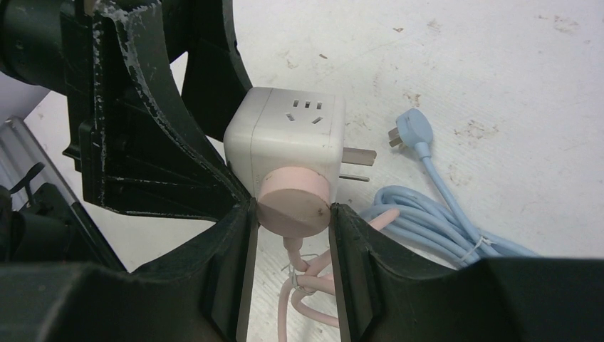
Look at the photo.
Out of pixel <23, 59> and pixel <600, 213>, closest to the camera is pixel <23, 59>.
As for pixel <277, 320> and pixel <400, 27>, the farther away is pixel <400, 27>.
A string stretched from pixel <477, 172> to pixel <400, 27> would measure 19 cm.
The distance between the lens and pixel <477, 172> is 28 cm.
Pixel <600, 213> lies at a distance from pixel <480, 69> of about 16 cm.
